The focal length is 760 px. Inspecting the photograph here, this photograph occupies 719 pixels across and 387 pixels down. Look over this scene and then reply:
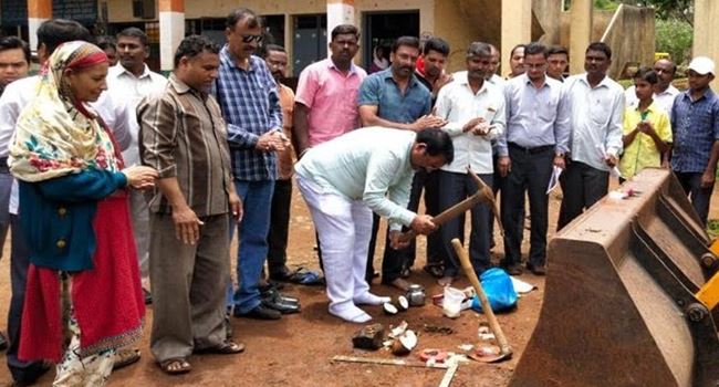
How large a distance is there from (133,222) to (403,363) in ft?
7.22

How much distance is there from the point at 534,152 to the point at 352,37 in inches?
70.3

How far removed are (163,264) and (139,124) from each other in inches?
30.0

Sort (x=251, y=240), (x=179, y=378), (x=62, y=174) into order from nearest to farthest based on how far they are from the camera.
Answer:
(x=62, y=174) → (x=179, y=378) → (x=251, y=240)

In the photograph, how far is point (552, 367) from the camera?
3107mm

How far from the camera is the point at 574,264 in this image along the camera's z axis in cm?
303

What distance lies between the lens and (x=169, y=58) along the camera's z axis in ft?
50.3

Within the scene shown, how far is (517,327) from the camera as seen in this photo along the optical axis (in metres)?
5.03

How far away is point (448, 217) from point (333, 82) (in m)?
1.68

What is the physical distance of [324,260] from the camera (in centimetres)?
510

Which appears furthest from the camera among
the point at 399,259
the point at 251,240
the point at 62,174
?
the point at 399,259

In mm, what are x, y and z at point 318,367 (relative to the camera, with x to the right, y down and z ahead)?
(-235, 985, 4324)

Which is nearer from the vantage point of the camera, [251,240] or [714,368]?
[714,368]

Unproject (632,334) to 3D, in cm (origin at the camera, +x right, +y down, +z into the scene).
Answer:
(106, 55, 297)

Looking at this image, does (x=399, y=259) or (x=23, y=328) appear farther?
(x=399, y=259)

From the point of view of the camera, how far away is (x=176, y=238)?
4.09 meters

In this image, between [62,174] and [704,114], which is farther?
[704,114]

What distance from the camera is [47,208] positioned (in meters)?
3.18

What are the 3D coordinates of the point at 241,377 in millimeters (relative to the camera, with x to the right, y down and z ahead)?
(-646, 1010, 4195)

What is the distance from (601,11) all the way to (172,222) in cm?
1702

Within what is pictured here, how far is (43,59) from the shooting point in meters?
4.12

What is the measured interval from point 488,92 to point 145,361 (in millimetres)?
3232

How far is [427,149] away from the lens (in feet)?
15.1
